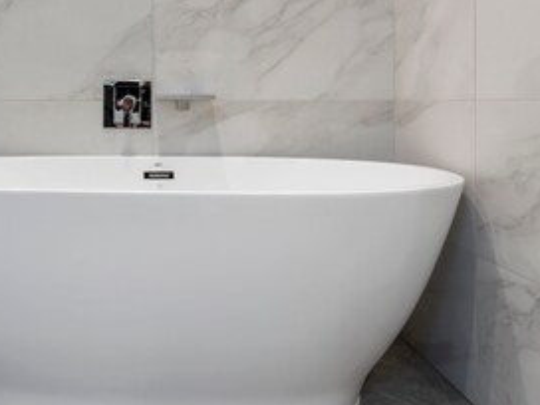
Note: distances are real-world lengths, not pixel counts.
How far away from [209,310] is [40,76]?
1072 mm

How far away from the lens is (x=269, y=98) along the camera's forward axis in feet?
7.02

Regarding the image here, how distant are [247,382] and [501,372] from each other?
0.53 metres

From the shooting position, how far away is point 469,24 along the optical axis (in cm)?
167

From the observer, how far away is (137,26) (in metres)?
2.05

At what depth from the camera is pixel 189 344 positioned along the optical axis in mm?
1326

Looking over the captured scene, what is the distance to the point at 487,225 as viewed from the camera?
1.63 m

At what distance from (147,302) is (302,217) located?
308 mm

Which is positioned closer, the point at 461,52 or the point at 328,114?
the point at 461,52

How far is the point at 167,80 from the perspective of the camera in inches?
82.4

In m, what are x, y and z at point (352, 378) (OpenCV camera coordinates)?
(0.15, 0.35, 1.56)

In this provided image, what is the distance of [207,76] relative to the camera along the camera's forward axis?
2111 millimetres

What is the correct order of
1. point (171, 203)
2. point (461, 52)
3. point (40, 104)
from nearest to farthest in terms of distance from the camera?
point (171, 203) < point (461, 52) < point (40, 104)

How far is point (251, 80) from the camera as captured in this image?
6.99ft

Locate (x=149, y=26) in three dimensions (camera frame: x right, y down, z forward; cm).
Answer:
(-35, -52, 206)

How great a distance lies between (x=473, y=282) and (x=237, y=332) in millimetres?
640

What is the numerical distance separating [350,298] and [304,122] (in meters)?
0.90

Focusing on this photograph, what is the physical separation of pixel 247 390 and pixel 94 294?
0.36 m

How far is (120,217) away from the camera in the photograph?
1228mm

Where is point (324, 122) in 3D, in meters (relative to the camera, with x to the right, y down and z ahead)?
(0.15, -0.24, 2.18)

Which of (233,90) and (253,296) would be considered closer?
(253,296)

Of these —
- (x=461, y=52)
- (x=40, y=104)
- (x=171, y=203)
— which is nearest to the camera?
(x=171, y=203)
